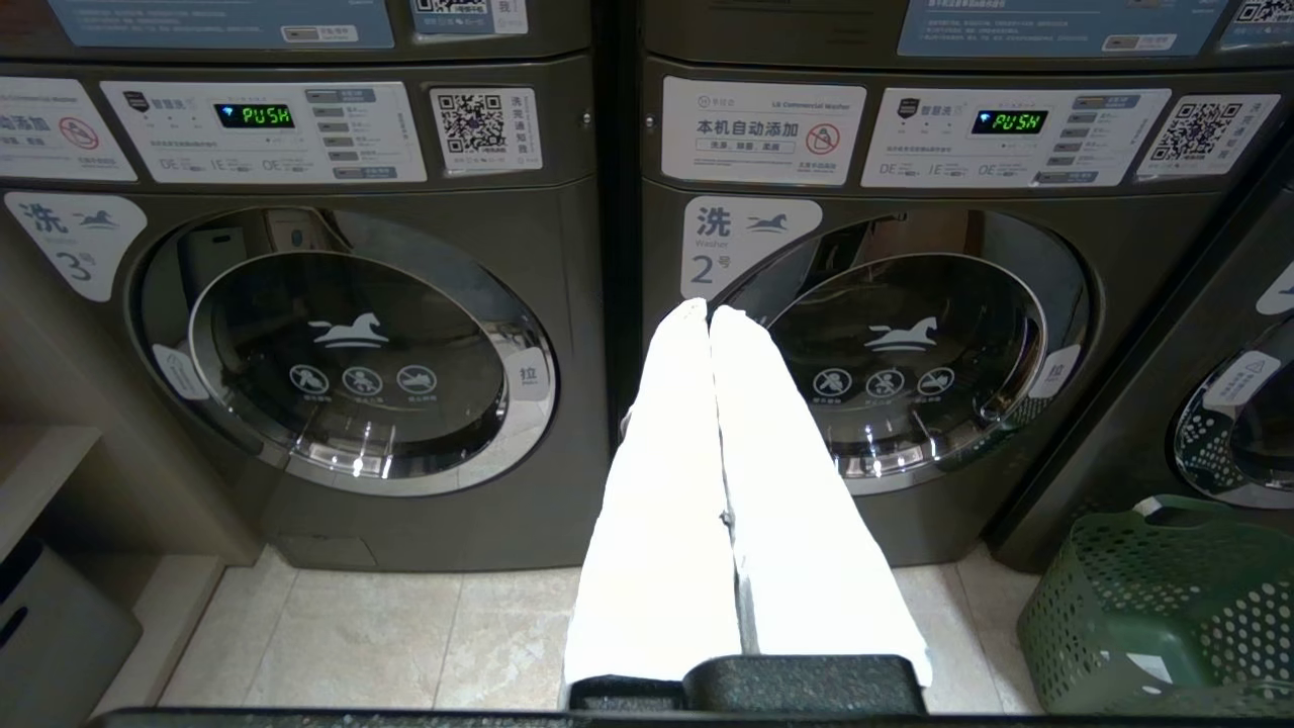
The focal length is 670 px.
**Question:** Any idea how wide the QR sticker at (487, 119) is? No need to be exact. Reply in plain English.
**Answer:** 10 centimetres or so.

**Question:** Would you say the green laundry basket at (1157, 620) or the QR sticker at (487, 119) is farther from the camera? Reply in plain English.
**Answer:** The green laundry basket, by depth.

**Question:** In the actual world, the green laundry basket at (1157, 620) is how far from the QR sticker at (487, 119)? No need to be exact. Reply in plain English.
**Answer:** I'd say 147 centimetres.

